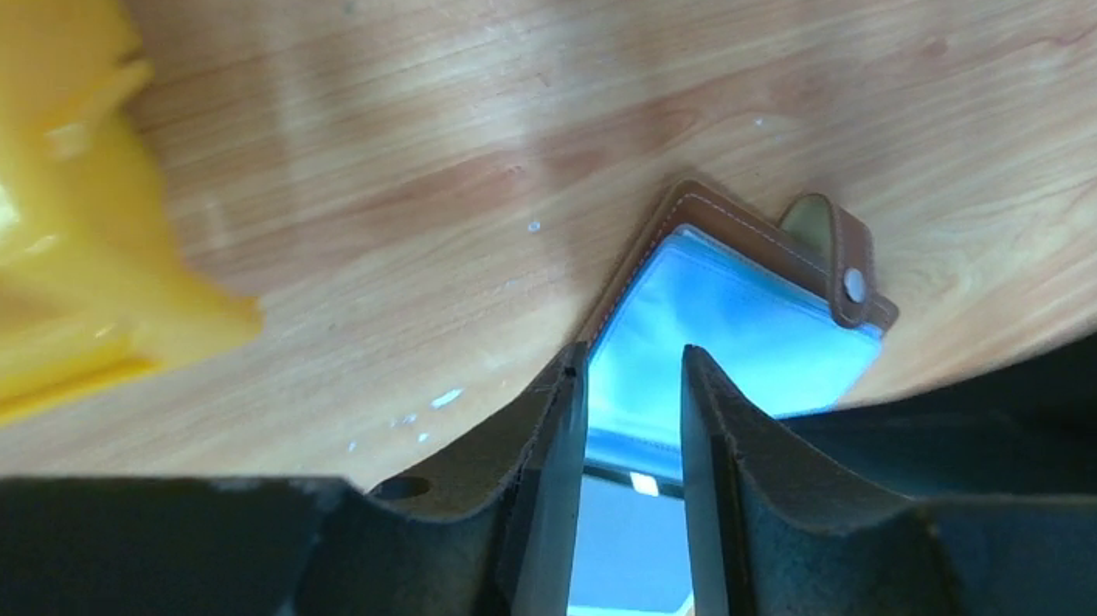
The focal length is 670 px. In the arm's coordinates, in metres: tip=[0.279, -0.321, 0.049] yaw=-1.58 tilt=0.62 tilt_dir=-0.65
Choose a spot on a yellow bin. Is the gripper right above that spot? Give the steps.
Yellow bin: at (86, 205)
Spot straight below the gripper: (572, 284)
Offset right in the image ≈ -0.081 m
Offset up in the image ≈ 0.051 m
Image right, in the arm's axes = (cos(yaw), sin(yaw)) = (cos(-1.58), sin(-1.58)) = (-0.009, -1.000)
Image up, in the arm's axes = (-sin(yaw), cos(yaw)) = (1.000, -0.009)
Move = offset right · image right + offset up · image up = -0.081 · (-0.009, -1.000) + 0.051 · (1.000, -0.009) = (0.052, 0.081) m
New position = tip + move = (0.279, -0.321) + (0.052, 0.081) = (0.331, -0.240) m
Distance to move = √(0.052² + 0.081²) = 0.096 m
Lined up (within 0.02 m)? 0.096 ≥ 0.02, so no
